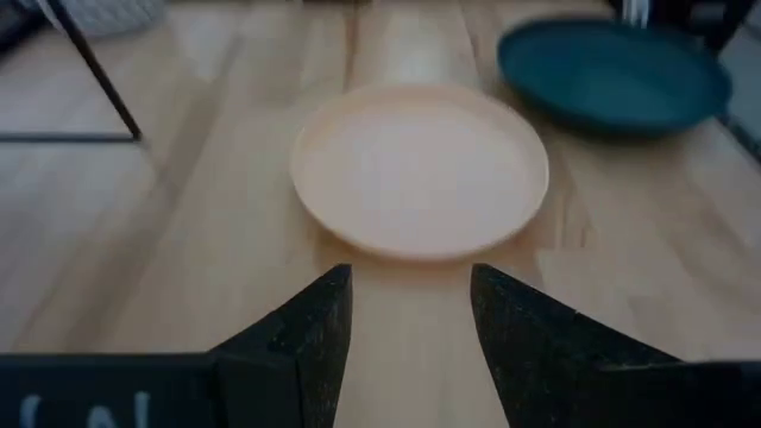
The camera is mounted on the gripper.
- Could a parallel gripper set to 35 centimetres close around the pale plate at column 421, row 170? Reply YES or NO.
= YES
- Compute the norm of the vector from the pale plate at column 421, row 170 to the dark teal plate at column 622, row 79. [centimetres] Just the number.
= 24.4
- Does the pale plate at column 421, row 170 or the dark teal plate at column 622, row 79 sit farther from the camera?
= dark teal plate
